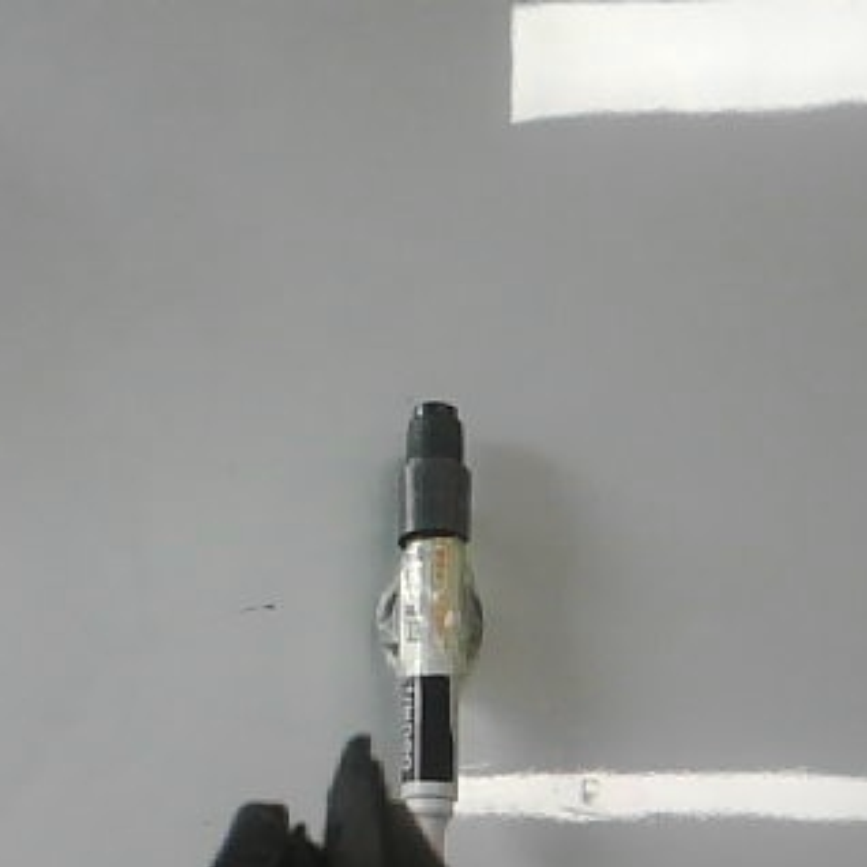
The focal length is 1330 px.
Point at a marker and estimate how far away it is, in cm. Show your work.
Position in the image: (434, 614)
Opposite edges: (377, 624), (483, 624)
Size in the image = 483 - 377 = 106 px
Physical size ~ 3.1 cm
Depth = focal length * physical size / size in the image = 1330 * 3.1 / 106 = 38.9 cm
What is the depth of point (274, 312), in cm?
40.9
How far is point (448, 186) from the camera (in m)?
0.42
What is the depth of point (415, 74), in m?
0.43
